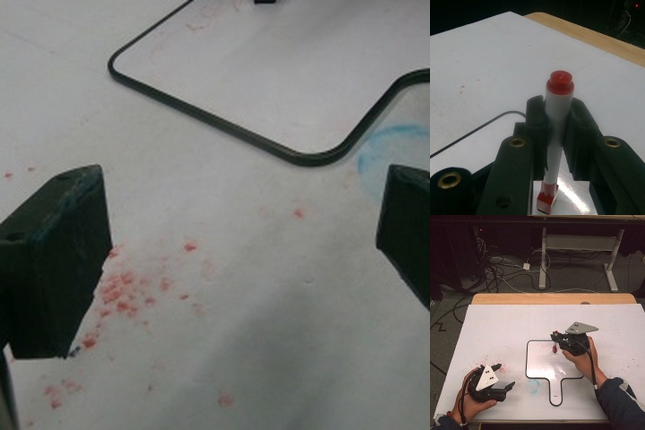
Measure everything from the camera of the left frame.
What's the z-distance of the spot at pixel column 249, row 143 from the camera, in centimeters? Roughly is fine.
Its depth is about 18 cm.
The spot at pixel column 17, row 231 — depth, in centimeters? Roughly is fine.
8 cm from the camera.
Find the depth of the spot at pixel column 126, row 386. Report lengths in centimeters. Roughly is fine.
Around 13 cm.
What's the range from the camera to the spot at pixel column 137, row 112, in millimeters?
The spot at pixel column 137, row 112 sits about 212 mm away.
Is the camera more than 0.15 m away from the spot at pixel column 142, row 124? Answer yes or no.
yes
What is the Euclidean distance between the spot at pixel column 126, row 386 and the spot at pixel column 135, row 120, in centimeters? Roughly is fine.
Around 13 cm, point to point.
